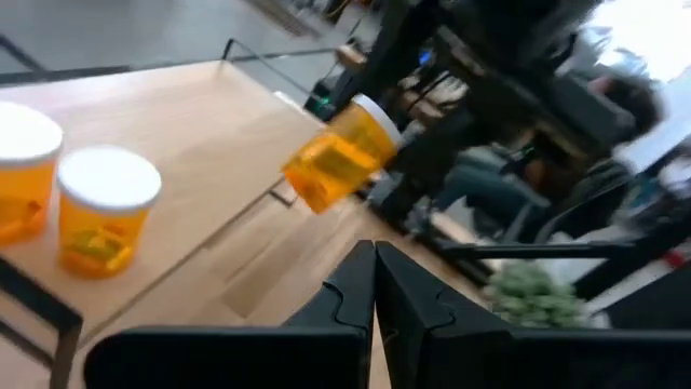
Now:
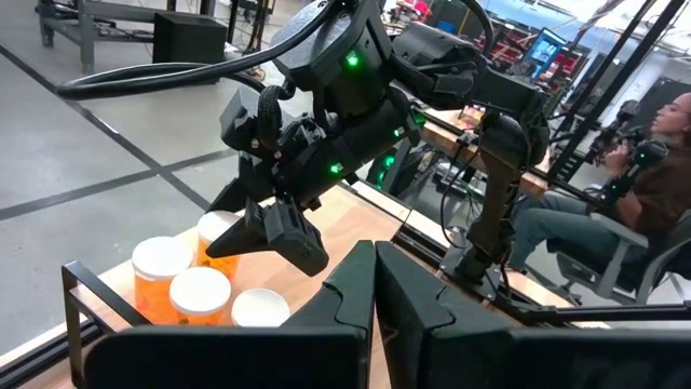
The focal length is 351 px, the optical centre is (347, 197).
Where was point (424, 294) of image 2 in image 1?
on the gripper
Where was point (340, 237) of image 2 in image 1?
[257, 136]
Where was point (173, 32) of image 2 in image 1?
out of view
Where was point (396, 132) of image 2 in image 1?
moved
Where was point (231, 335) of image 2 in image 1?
on the gripper
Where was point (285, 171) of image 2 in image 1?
moved
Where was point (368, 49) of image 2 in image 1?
moved
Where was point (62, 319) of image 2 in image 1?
out of view
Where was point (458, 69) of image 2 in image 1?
moved
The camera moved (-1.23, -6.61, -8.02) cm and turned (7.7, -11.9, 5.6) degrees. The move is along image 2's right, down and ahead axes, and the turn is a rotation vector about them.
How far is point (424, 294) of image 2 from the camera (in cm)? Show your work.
In image 1: it moves with the camera, so can't triangulate
Estimated depth ≈ 7.0 cm
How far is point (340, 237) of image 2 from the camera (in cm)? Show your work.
In image 1: (257, 136)
Lens distortion: small
Corrected for the turn = (257, 136) rotated by (-7.7, 11.9, -5.6) degrees = (329, 190)
Disparity in y = 190 - 237 = -47 px
Pixels from centre = 190 - 197 = -7 px
Depth = (focal length · move down - pixels from centre · move ahead) / disparity = (351 · (-6.61) - (-7) · (-8.02)) / (-47) = (-2320.11 - 56.14) / (-47) = -2376.25 / (-47) = 50.6 cm
